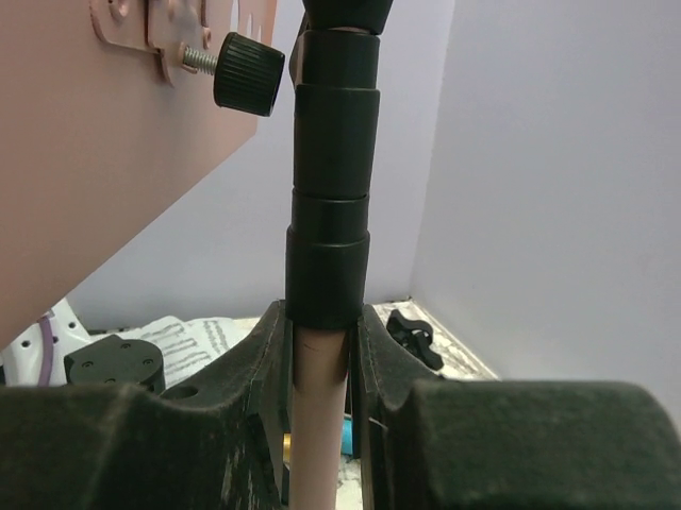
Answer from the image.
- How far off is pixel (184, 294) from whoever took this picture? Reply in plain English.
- The picture puts pixel (184, 294) at a depth of 86.2 centimetres.
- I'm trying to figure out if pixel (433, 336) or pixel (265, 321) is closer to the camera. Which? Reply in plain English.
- Pixel (433, 336) and pixel (265, 321) differ in depth, and the closer of them is pixel (265, 321).
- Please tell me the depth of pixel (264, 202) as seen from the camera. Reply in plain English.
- In camera coordinates, pixel (264, 202) has a depth of 84.2 centimetres.
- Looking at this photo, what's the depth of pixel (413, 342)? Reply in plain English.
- The distance between the lens and pixel (413, 342) is 80.5 centimetres.
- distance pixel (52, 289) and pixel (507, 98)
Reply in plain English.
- Straight-line distance, pixel (52, 289) to pixel (507, 98): 77.4 centimetres.
